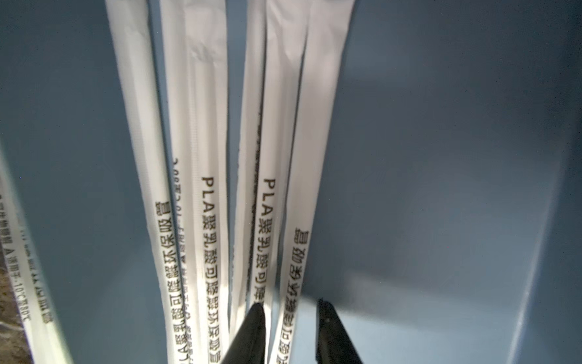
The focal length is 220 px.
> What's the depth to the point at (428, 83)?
approximately 7.4 cm
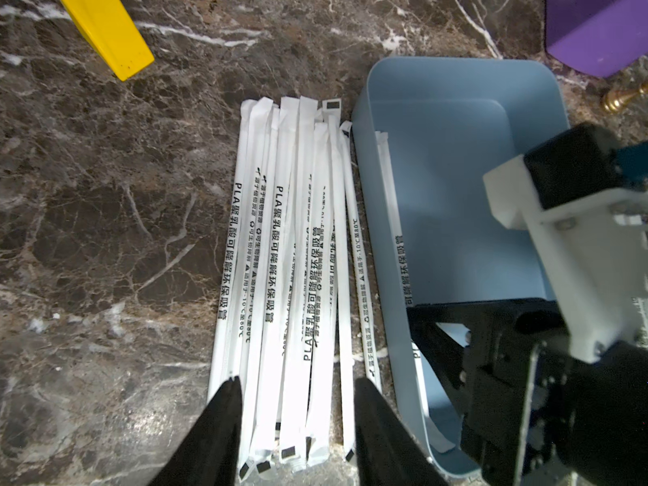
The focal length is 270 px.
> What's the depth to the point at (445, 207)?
approximately 25.0 cm
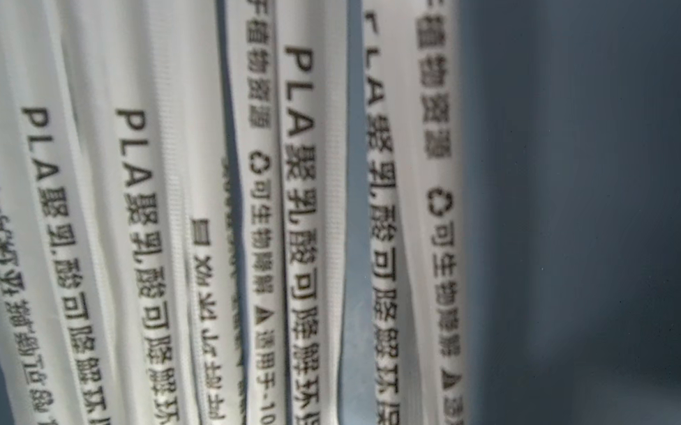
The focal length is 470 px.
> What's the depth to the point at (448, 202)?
approximately 8.3 cm
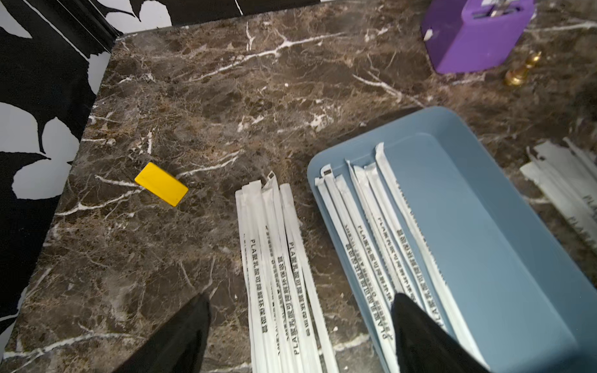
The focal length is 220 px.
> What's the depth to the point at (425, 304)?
approximately 22.5 cm
